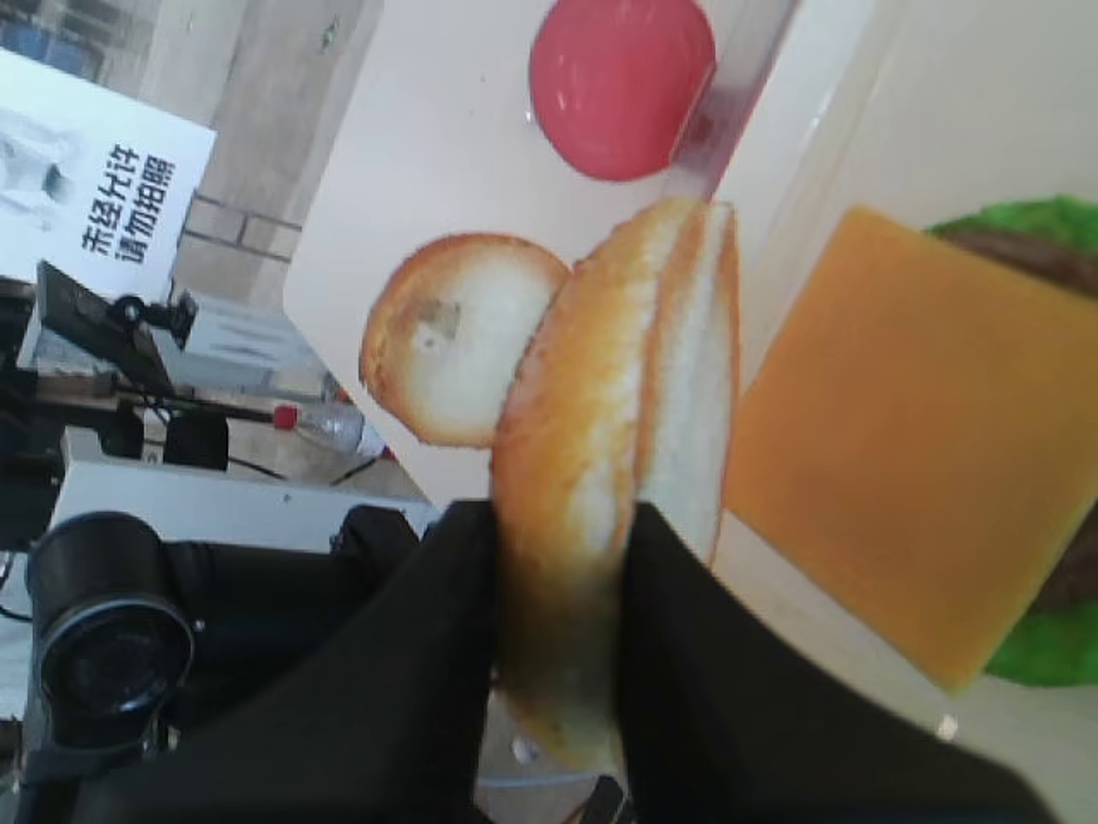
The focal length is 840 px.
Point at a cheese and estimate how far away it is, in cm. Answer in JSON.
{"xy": [913, 459], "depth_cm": 18.9}
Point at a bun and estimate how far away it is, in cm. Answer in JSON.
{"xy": [455, 316], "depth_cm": 32.7}
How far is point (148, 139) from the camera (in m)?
2.683
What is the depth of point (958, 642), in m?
0.175
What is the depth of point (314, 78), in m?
3.216
